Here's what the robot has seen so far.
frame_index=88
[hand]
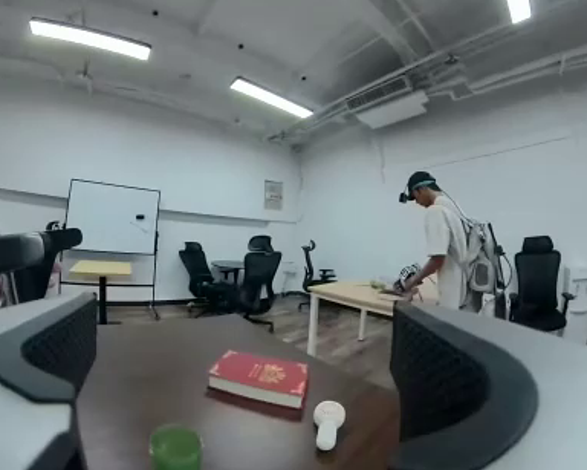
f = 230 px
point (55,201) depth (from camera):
1.99 metres
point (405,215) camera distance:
3.34 metres
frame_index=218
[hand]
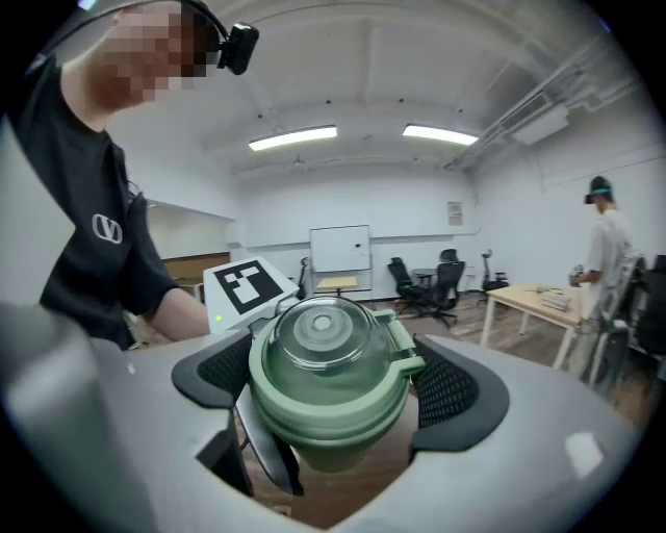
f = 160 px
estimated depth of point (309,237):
3.44 metres
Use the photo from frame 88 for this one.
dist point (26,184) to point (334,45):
4.43 metres
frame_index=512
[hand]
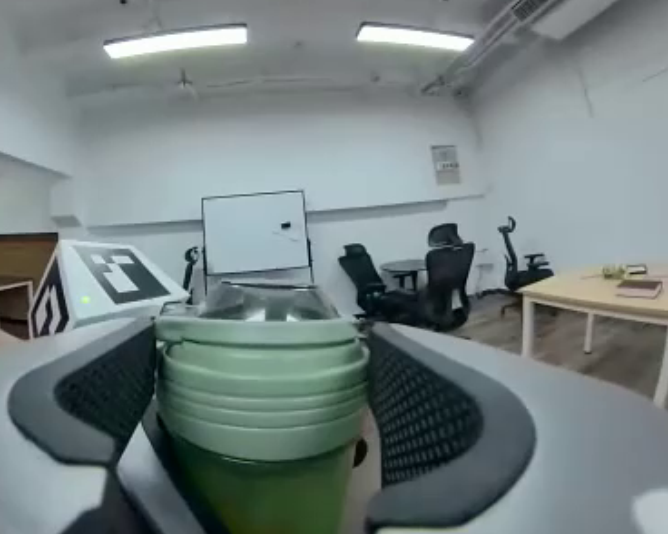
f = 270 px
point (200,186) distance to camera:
2.97 metres
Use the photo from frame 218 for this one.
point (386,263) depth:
3.38 metres
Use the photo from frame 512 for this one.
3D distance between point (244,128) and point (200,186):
0.95 metres
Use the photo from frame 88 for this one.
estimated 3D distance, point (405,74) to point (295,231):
3.44 metres
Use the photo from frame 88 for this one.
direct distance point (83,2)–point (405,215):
4.53 metres
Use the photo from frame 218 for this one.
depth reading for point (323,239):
3.24 metres
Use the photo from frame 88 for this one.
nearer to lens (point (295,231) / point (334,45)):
point (334,45)
